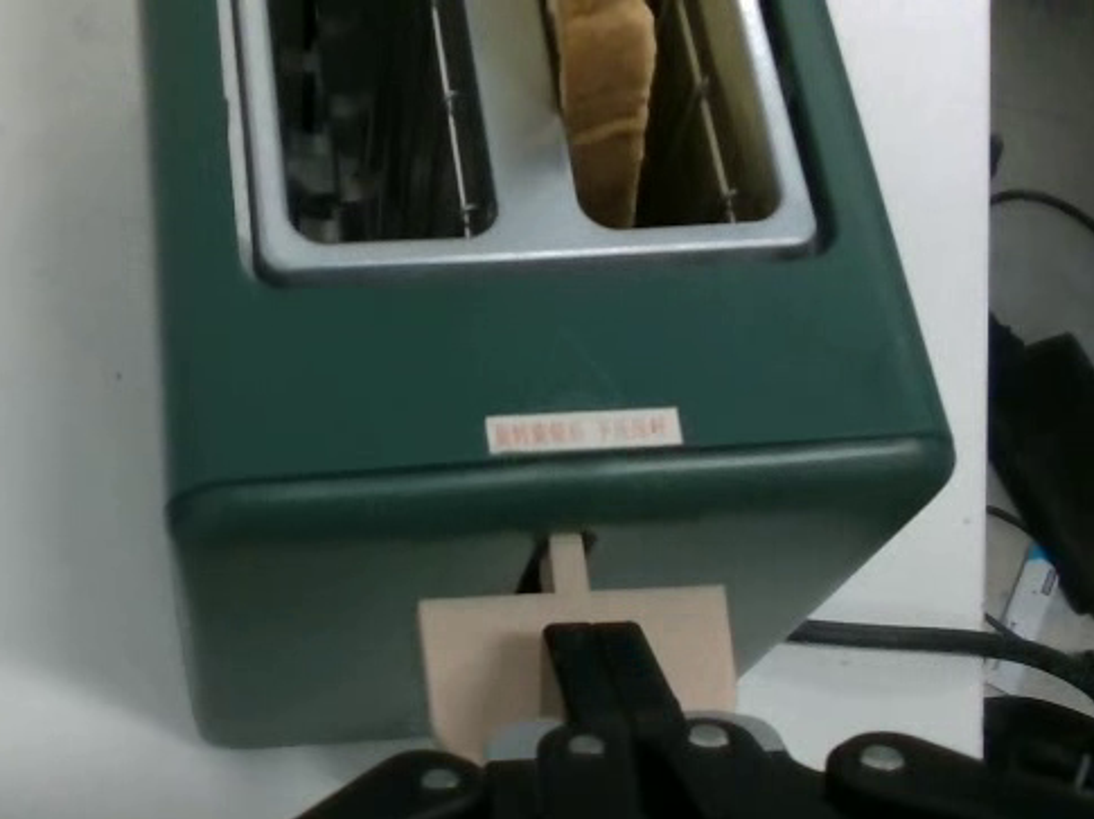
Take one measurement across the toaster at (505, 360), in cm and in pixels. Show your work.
Real span: about 12.1 cm
Edge pixels: (164, 375), (921, 342)
Span in pixels = sqrt((921 - 164)^2 + (375 - 342)^2) = 758 px
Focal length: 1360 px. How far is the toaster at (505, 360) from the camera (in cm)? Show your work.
Depth = focal length * real span / span in pixels = 1360 * 12.1 / 758 = 21.7 cm
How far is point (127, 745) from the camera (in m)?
0.345
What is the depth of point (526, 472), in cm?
20.6
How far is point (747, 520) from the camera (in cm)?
21.8
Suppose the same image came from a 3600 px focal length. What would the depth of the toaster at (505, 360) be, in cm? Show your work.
Depth = focal length * real span / span in pixels = 3600 * 12.1 / 758 = 57.5 cm
